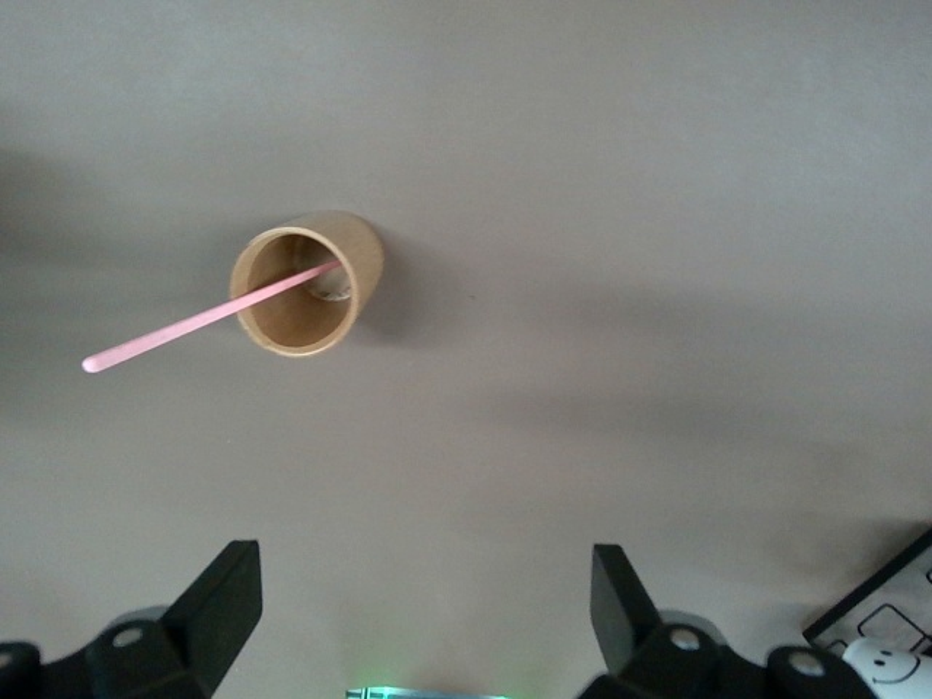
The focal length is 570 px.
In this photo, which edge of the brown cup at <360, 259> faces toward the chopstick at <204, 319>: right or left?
left
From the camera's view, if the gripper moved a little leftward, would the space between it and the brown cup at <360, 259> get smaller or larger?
smaller
